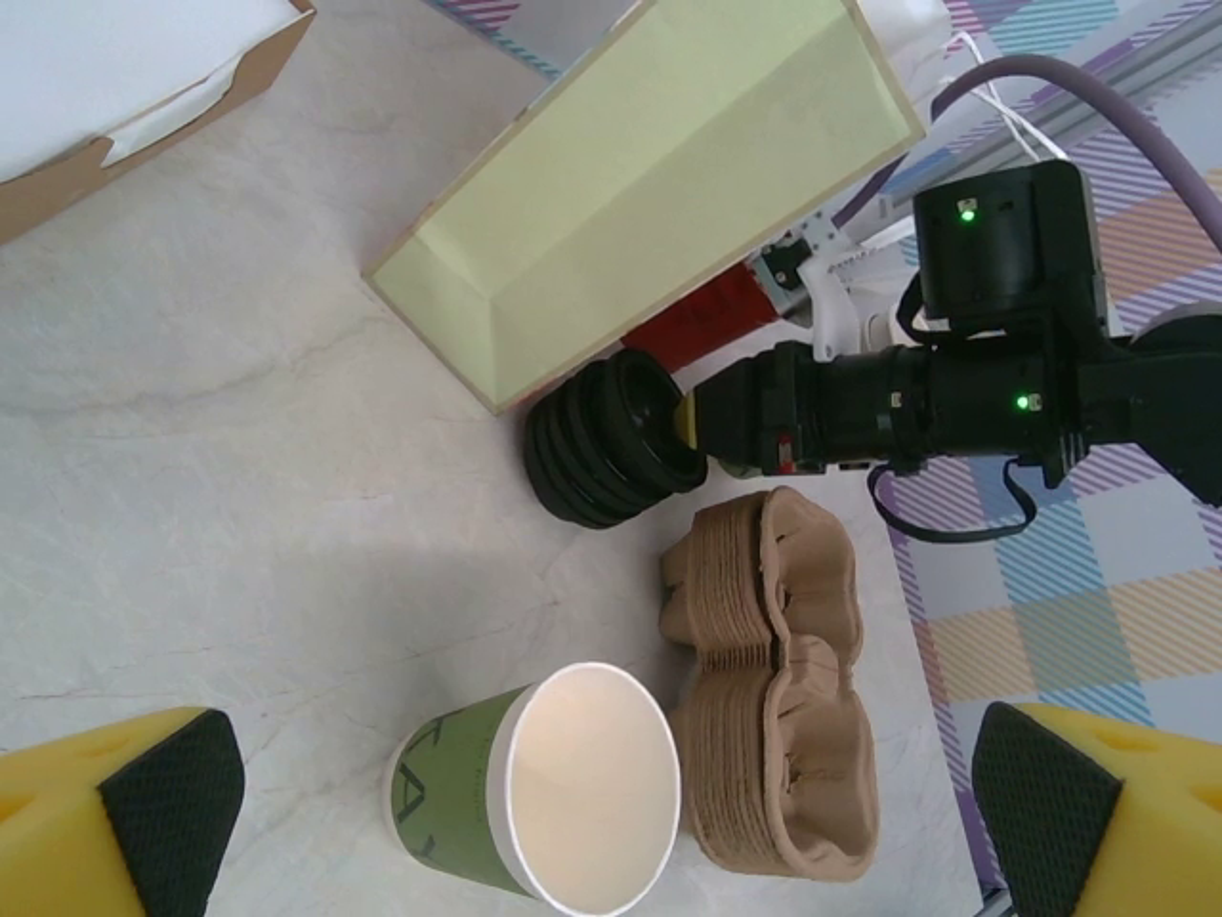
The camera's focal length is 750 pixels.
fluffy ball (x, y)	not in this picture
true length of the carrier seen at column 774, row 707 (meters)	0.20
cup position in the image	column 457, row 803
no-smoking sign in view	no
